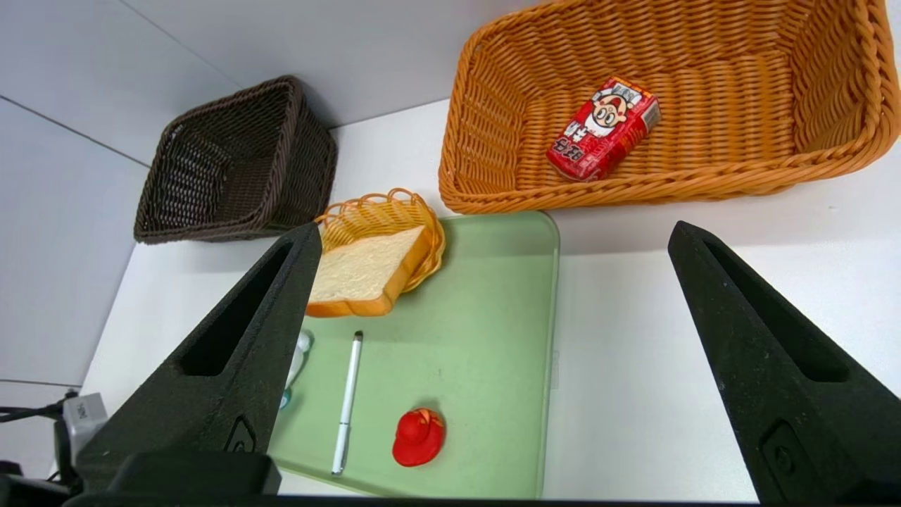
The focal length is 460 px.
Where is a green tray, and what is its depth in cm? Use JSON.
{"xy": [455, 356], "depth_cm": 41.9}
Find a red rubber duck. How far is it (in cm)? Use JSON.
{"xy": [417, 437], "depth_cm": 37.1}
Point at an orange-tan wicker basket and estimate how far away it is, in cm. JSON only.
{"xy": [768, 72], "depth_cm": 35.5}
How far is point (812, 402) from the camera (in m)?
0.07
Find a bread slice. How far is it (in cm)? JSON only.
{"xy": [364, 272], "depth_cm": 41.7}
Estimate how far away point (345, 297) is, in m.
0.39
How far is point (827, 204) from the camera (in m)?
0.32
